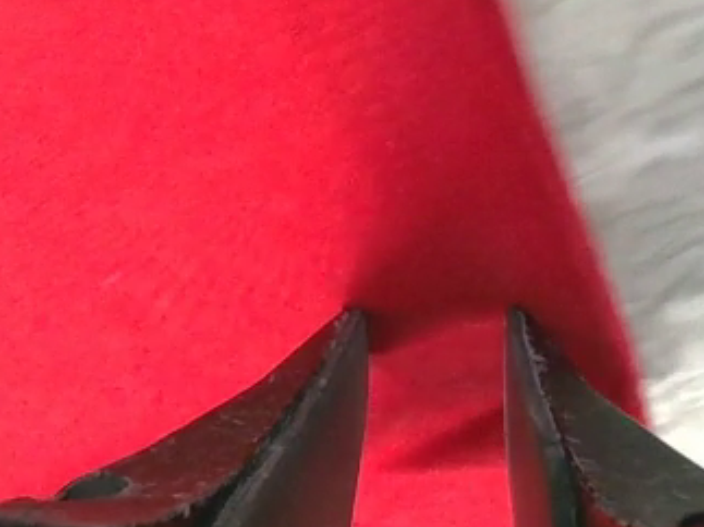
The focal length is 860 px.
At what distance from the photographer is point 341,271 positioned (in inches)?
5.86

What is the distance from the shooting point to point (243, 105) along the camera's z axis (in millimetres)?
132

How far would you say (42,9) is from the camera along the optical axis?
0.12 meters

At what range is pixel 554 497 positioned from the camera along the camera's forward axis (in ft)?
0.25

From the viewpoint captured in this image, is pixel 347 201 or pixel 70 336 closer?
pixel 347 201

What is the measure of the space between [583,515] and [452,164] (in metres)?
0.08

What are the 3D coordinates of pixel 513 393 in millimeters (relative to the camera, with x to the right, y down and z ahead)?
(27, 21, 140)

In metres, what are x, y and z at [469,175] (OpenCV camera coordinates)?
(0.019, -0.014, 0.135)

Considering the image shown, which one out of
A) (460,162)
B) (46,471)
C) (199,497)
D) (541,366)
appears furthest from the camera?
(46,471)

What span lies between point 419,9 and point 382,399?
79mm

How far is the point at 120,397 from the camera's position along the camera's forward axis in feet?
0.56

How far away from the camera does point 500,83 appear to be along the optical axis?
0.412 ft

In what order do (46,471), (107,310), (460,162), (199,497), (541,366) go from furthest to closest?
1. (46,471)
2. (107,310)
3. (460,162)
4. (541,366)
5. (199,497)

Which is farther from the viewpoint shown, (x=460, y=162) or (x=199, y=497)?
(x=460, y=162)

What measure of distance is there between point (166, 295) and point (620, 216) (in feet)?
0.26

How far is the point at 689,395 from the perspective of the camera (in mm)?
157

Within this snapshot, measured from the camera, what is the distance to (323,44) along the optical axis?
0.12 metres

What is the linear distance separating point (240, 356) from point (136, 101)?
0.05 meters

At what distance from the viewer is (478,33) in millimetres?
121

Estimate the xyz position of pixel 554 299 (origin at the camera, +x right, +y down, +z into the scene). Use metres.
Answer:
(0.035, 0.006, 0.148)

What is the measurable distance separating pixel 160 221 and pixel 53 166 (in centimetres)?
1.8

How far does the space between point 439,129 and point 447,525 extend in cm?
9.5

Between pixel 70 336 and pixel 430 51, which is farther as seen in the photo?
pixel 70 336
